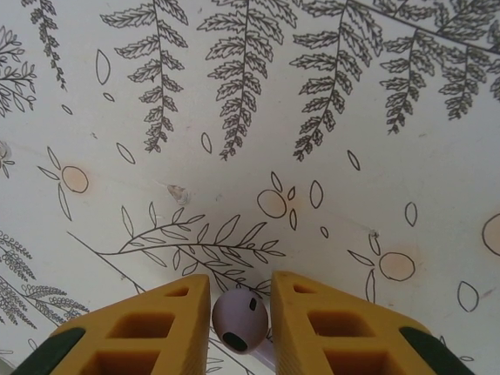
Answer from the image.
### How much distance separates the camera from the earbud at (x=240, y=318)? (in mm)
86 mm

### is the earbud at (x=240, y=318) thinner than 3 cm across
Yes

